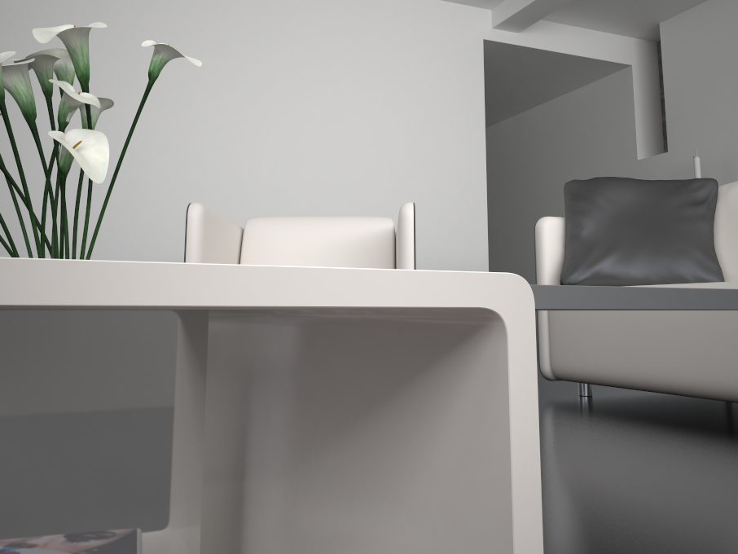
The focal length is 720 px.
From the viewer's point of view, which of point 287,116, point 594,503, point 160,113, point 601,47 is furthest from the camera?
point 601,47

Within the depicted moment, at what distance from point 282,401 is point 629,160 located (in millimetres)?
5607

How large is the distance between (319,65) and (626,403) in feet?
9.89

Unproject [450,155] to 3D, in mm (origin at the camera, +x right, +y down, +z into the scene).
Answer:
(568, -843, 4912)

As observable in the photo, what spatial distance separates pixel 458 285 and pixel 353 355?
170 mm

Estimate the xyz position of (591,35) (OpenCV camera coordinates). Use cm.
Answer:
(176, -190, 547)

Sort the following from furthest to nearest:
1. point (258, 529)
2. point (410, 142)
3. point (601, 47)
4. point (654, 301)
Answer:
1. point (601, 47)
2. point (410, 142)
3. point (258, 529)
4. point (654, 301)

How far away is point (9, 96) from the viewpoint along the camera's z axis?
3831 millimetres

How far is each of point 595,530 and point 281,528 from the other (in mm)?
614

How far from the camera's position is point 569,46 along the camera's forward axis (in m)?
5.37

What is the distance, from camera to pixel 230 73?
4320 millimetres

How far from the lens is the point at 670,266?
2485 mm

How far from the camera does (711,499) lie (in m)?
1.20

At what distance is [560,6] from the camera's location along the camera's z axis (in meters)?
4.72

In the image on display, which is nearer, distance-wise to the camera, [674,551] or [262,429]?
[262,429]

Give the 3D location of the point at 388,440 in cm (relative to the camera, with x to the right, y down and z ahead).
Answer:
(1, 9, 42)

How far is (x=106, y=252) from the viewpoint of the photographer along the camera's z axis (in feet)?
13.2

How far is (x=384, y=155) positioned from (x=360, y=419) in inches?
171

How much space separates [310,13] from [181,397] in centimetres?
433

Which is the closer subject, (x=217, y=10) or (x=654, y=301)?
(x=654, y=301)

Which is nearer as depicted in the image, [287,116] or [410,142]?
[287,116]

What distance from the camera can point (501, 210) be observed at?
7344 millimetres

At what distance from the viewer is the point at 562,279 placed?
8.54 ft
